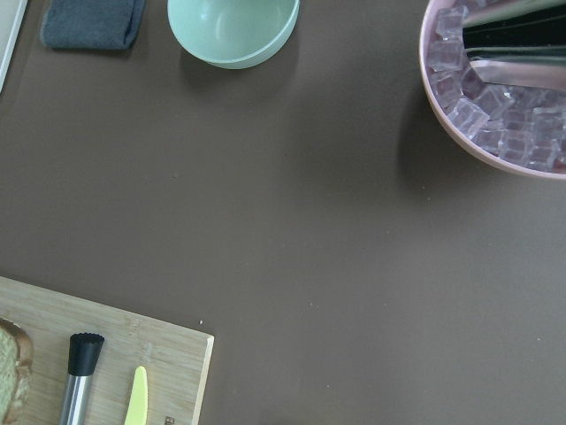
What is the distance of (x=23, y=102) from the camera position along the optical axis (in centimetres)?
51.4

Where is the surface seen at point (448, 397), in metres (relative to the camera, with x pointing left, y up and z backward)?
(-0.149, -0.169, -0.369)

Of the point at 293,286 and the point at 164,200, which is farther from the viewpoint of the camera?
the point at 164,200

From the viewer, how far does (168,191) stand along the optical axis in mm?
455

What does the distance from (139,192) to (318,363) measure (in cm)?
26.8

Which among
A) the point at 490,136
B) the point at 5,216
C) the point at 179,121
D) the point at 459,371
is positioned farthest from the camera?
the point at 5,216

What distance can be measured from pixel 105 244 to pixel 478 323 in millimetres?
396

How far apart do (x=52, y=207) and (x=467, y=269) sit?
46.2cm

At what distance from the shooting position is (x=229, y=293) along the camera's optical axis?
426 mm

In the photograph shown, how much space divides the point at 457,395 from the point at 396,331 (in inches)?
2.94

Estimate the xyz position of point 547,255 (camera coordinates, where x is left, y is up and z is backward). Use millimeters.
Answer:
(-235, -39, -363)

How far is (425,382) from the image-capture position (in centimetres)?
37.5

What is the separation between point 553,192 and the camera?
0.367m

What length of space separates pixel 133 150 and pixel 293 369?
0.977ft

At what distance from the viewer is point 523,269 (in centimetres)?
36.6

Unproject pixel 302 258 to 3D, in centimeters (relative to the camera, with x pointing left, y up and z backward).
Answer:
(-1.9, -4.8, -41.3)

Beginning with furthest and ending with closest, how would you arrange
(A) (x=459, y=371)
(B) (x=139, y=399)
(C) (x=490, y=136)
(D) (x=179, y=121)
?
(D) (x=179, y=121) → (B) (x=139, y=399) → (A) (x=459, y=371) → (C) (x=490, y=136)

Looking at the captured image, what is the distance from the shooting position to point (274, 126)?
434 millimetres

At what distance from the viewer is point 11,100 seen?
0.518 meters

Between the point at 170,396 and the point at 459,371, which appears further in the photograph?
the point at 170,396

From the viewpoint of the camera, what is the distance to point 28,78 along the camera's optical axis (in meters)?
0.516

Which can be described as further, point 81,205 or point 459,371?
point 81,205

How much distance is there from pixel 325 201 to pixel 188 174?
155mm
